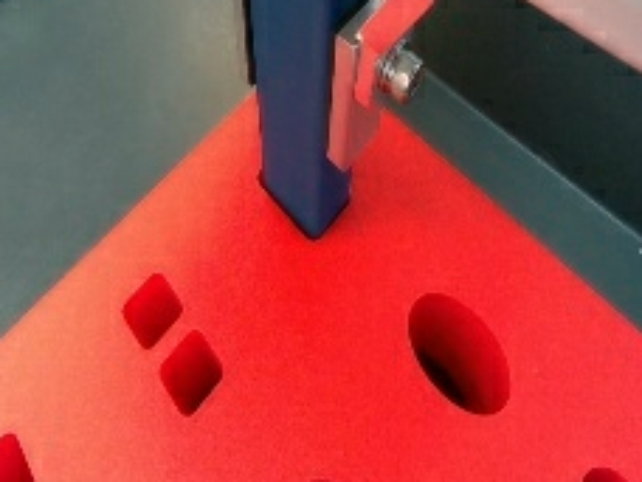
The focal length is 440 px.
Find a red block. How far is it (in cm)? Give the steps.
Position in the image: (499, 379)
Edge pixels: (18, 325), (629, 325)
Size in the image = 629 - 18 = 611 px
True size ≈ 21.9 cm
Distance from the camera = focal length × true size / size in the image = 440 × 21.9 / 611 = 15.8 cm
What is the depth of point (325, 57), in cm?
11.9
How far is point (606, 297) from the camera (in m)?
0.206
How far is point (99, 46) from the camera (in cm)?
30.1
